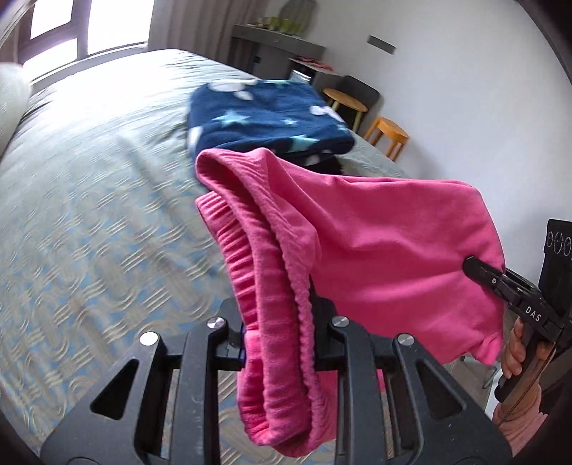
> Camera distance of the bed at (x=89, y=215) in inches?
9.0
